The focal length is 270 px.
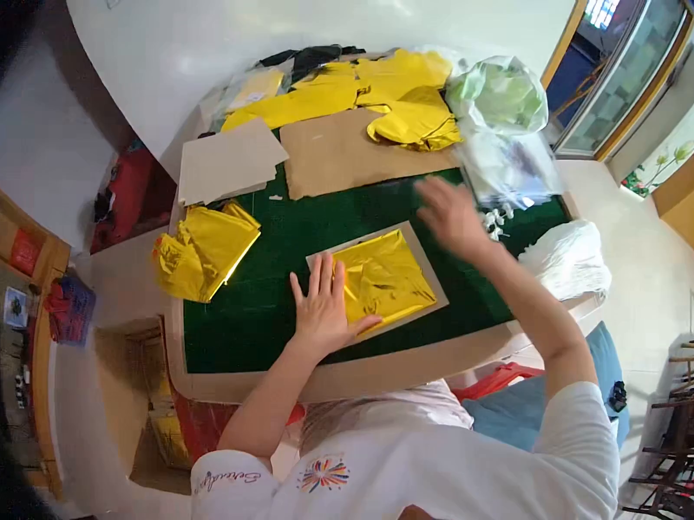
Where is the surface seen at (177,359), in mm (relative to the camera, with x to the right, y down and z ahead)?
(-315, 181, 393)

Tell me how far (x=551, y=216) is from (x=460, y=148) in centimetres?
25.8

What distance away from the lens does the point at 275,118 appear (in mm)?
590

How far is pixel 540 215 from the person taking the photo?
1.481ft

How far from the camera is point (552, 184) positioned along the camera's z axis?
0.46m

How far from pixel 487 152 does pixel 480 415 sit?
0.62m

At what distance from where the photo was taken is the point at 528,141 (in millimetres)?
493

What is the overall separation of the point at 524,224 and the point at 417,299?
283 mm

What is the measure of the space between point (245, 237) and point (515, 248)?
503mm

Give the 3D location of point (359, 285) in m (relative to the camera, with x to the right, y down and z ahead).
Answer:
(0.019, 0.041, 0.429)

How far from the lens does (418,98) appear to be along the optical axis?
23.20 inches

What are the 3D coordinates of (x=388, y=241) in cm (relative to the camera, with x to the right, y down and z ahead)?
(6.9, -3.2, 44.4)

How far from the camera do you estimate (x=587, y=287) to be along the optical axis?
0.37 metres

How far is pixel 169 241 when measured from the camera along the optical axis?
1.524 feet

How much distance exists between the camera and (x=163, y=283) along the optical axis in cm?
44.0

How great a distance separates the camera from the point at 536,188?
0.45 m
